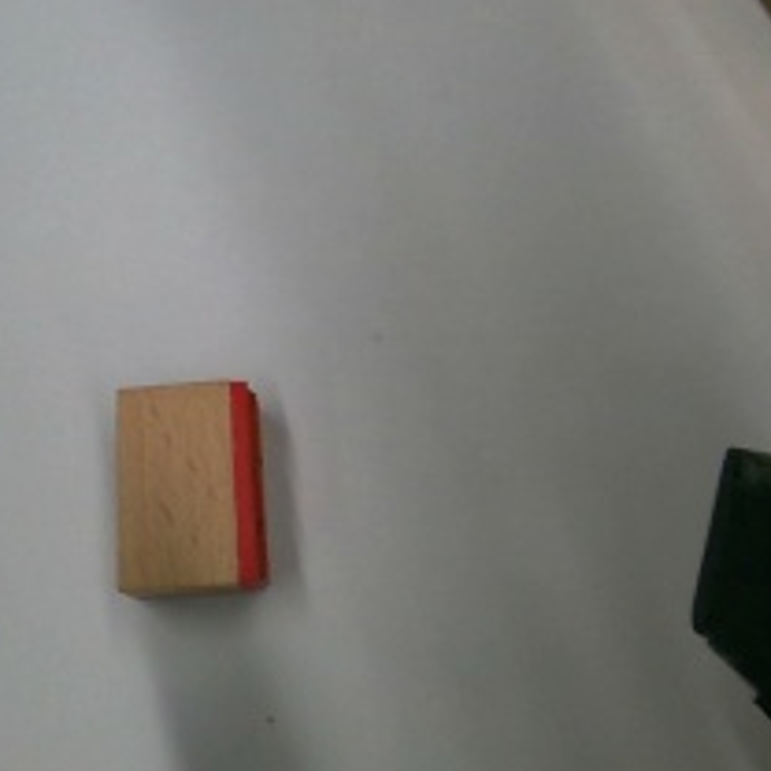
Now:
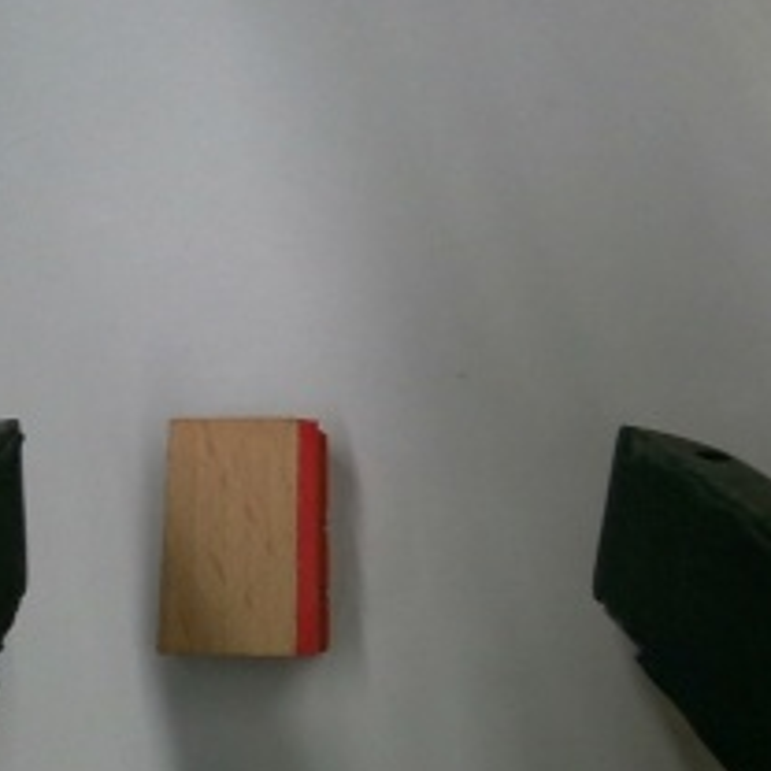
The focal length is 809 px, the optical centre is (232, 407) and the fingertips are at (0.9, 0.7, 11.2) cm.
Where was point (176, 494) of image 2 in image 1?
[126, 454]
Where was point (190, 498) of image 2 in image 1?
[139, 456]
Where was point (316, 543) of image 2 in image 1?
[252, 486]
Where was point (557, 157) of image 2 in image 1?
[448, 143]
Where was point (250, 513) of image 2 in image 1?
[192, 464]
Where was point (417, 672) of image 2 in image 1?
[351, 594]
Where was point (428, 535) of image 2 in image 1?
[354, 476]
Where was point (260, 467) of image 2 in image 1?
[198, 425]
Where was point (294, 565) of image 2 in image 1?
[233, 506]
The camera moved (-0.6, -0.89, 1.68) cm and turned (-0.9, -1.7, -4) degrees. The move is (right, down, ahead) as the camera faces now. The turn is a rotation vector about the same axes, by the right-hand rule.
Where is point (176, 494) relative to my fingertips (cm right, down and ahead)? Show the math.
In image 1: (126, 454)
Lens distortion: small
Corrected for the turn = (126, 454) rotated by (0.9, 1.7, 4) degrees = (148, 434)
Disparity in y = 434 - 494 = -60 px
Pixels from centre = 434 - 407 = 27 px
Depth = (focal length * move down - pixels from centre * move ahead) / disparity = (809 * (-0.89) - 27 * 1.68) / (-60) = (-720.01 - 45.36) / (-60) = -765.37 / (-60) = 12.8 cm
Right of the camera = (x - centre x) * depth / focal length = (176 - 232) * 12.8 / 809 = -0.9 cm
Down from the camera = (y - centre y) * depth / focal length = (494 - 407) * 12.8 / 809 = 1.4 cm
Offset = (right, down, depth) - fingertips = (-0.9, 1.4, 12.8) - (0.9, 0.7, 11.2) = (-1.8, 0.7, 1.6) cm
Would closing now pinch that exact spot? maybe
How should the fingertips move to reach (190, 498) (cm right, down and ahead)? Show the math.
In image 1: (139, 456)
Lens distortion: small
Corrected for the turn = (139, 456) rotated by (0.9, 1.7, 4) degrees = (161, 437)
Disparity in y = 437 - 498 = -61 px
Pixels from centre = 437 - 407 = 30 px
Depth = (focal length * move down - pixels from centre * move ahead) / disparity = (809 * (-0.89) - 30 * 1.68) / (-61) = (-720.01 - 50.4) / (-61) = -770.41 / (-61) = 12.6 cm
Right of the camera = (x - centre x) * depth / focal length = (190 - 232) * 12.6 / 809 = -0.7 cm
Down from the camera = (y - centre y) * depth / focal length = (498 - 407) * 12.6 / 809 = 1.4 cm
Offset = (right, down, depth) - fingertips = (-0.7, 1.4, 12.6) - (0.9, 0.7, 11.2) = (-1.6, 0.7, 1.4) cm
Would closing now pinch that exact spot? maybe
